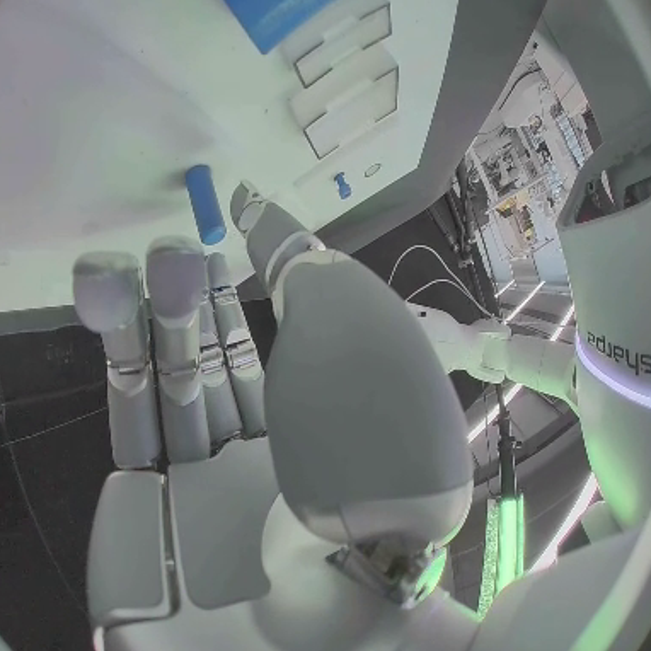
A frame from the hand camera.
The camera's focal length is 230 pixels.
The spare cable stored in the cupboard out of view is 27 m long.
distance the peg at pixel (207, 201) and point (132, 232)
Roughly 0.08 metres
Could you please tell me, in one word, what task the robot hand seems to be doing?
Grasping
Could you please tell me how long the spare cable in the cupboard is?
The spare cable in the cupboard is 27 m long.
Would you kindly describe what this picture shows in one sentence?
A grey robotic hand reaches toward a blue cylinder on a pale table, with a white robot body and a bright indoor space with light strips in the background.
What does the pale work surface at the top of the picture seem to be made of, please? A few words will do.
Smooth, possibly plastic
